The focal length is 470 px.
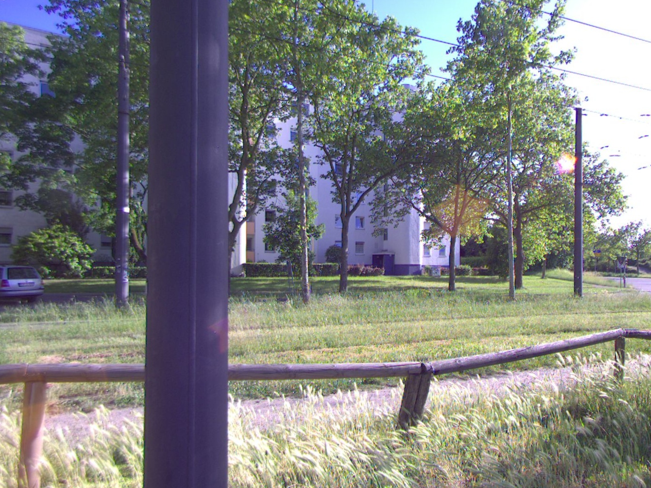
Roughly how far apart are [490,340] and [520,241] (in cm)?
3605

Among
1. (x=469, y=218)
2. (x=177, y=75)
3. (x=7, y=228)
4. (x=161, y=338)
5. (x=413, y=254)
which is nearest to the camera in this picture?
(x=177, y=75)

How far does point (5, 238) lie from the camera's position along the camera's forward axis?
41.5m

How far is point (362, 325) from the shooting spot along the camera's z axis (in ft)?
31.8

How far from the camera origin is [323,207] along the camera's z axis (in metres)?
50.9

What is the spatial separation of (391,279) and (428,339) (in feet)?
92.3

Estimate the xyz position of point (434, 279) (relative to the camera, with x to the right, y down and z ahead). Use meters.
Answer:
(9.40, 2.96, 39.58)

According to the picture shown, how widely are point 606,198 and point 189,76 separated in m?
33.8

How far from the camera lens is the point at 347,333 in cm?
876

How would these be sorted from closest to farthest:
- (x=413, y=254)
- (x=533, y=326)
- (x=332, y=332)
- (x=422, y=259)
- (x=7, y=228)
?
(x=332, y=332) < (x=533, y=326) < (x=7, y=228) < (x=413, y=254) < (x=422, y=259)

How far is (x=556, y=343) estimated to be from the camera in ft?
25.1

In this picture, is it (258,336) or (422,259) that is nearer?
(258,336)

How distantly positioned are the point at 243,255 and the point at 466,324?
125 feet

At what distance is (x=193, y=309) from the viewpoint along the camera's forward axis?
36.7 ft

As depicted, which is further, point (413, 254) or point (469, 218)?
point (413, 254)

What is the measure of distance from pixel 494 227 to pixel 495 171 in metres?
17.7

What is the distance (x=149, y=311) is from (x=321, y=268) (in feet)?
105

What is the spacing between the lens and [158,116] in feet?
6.17

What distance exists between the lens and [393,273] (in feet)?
142

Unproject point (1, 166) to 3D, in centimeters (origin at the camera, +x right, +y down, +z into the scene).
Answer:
(-1996, -461, 3156)

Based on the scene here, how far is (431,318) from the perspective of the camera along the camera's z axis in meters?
11.8

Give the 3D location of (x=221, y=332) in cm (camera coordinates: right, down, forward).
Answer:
(-203, 170, 953)
